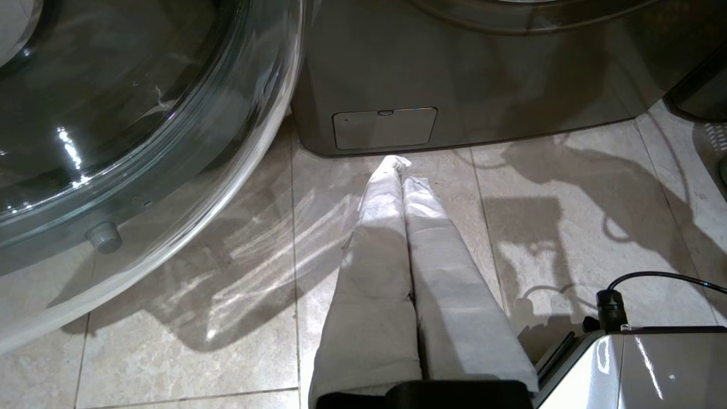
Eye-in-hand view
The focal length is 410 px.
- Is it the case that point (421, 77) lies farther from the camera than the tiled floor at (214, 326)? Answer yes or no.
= no
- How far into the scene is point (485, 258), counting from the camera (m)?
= 0.658
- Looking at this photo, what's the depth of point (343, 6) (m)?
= 0.420
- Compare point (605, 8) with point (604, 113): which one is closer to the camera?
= point (605, 8)
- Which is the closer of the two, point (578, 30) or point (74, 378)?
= point (578, 30)
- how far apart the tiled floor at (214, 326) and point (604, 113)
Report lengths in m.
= 0.738
